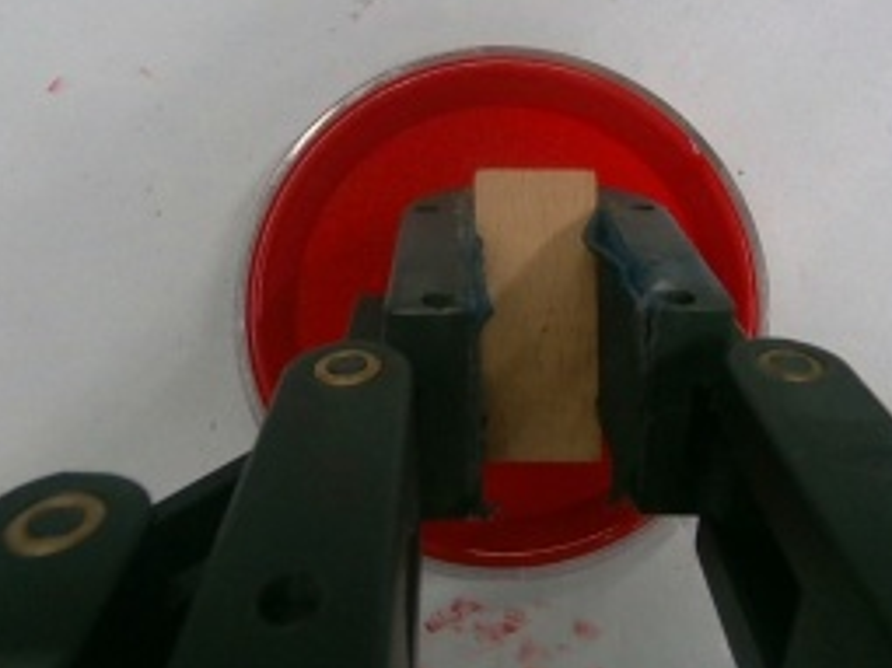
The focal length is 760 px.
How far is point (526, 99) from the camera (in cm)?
11.7
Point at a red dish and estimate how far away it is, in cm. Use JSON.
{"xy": [477, 110], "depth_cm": 11.8}
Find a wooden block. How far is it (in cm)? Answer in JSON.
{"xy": [533, 204], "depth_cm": 10.1}
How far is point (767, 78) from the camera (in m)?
0.130
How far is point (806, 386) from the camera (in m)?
0.075
